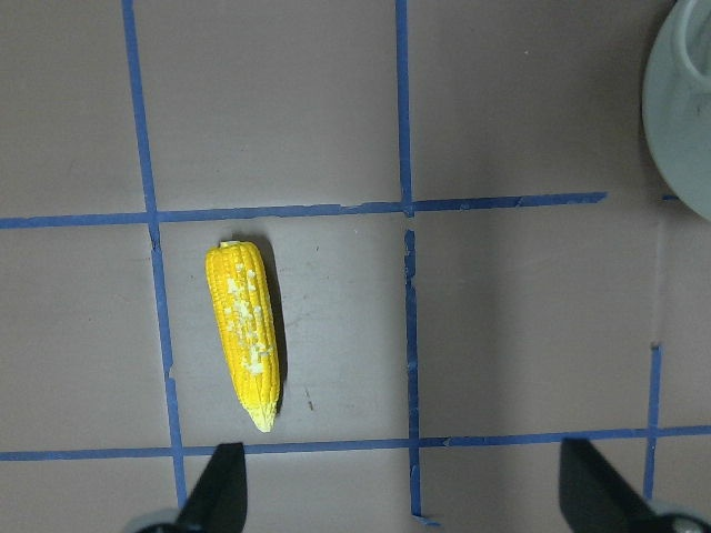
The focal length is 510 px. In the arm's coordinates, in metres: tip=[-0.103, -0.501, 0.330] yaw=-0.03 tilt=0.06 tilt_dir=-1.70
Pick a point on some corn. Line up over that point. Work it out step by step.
Corn: pixel (233, 265)
Going straight down, the gripper lands at: (373, 269)
Offset right in the picture ~ -0.125 m
Offset up in the picture ~ 0.010 m
Picture right, in the arm's axes = (cos(yaw), sin(yaw)) = (cos(-0.03), sin(-0.03)) = (1.000, -0.030)
Picture up, in the arm's axes = (-sin(yaw), cos(yaw)) = (0.030, 1.000)
Move = offset right * picture right + offset up * picture up = -0.125 * (1.000, -0.030) + 0.010 * (0.030, 1.000) = (-0.125, 0.014) m
Goal = tip + move = (-0.103, -0.501) + (-0.125, 0.014) = (-0.228, -0.487) m
Distance to move = sqrt((-0.125)**2 + 0.014**2) = 0.126 m
Already lined up (within 0.02 m)? 0.126 >= 0.02, so no
